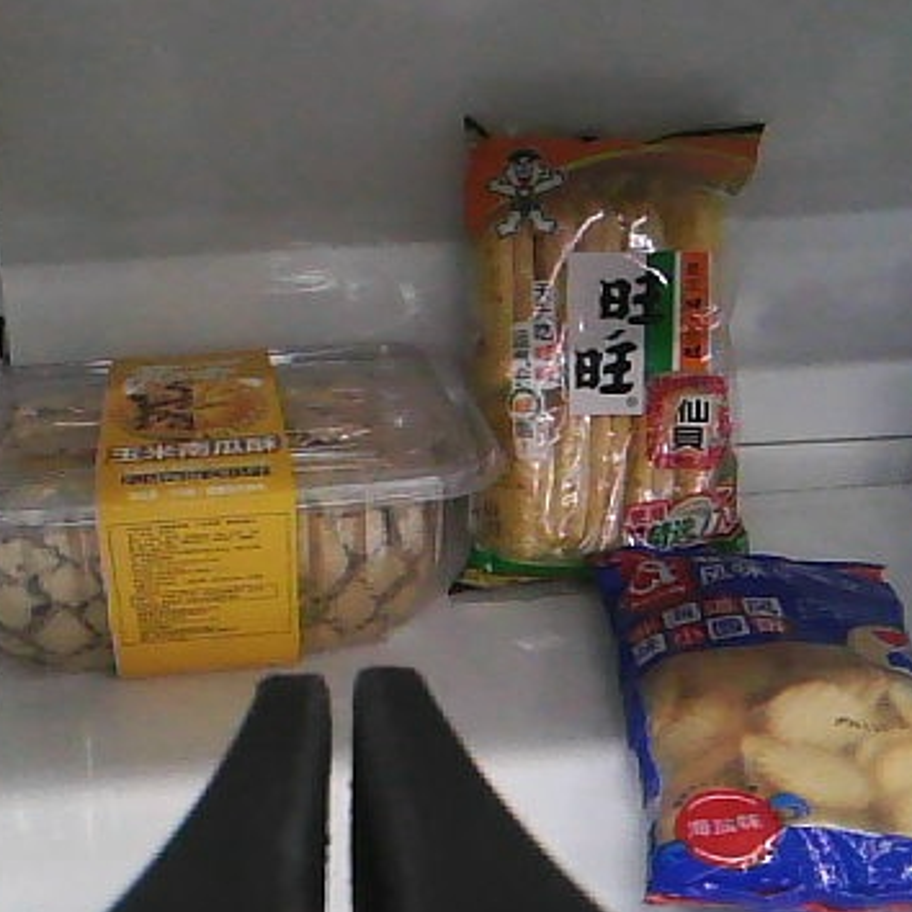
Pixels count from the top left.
Prompt: Where is the blue snack bag @ (807, 738) left-right relative to the gripper fingers, and how far?
Response: 15.4 centimetres right

